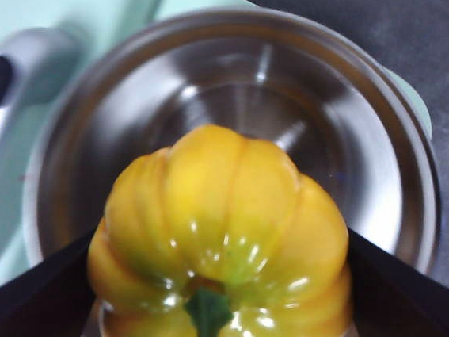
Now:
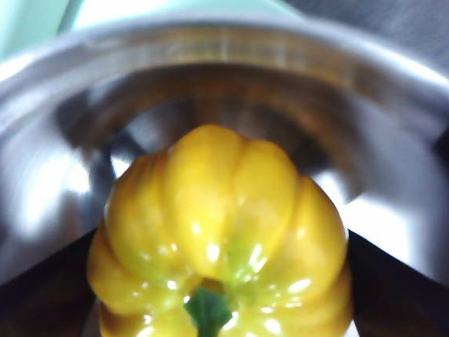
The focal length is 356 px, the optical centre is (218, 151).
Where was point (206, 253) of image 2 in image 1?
moved
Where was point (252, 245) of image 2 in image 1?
moved
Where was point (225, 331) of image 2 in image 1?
moved
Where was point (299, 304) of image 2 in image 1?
moved
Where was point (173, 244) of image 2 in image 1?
moved
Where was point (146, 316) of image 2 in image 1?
moved
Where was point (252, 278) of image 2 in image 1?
moved
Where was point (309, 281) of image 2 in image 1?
moved
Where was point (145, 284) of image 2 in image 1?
moved
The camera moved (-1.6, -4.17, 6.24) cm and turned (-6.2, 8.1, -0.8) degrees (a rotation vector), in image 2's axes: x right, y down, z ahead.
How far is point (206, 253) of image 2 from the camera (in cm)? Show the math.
Match in image 1: it moved, so can't triangulate
Depth by eye ~ 8.3 cm
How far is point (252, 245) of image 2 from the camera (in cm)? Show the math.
Match in image 1: it moved, so can't triangulate
Depth by eye ~ 8.4 cm
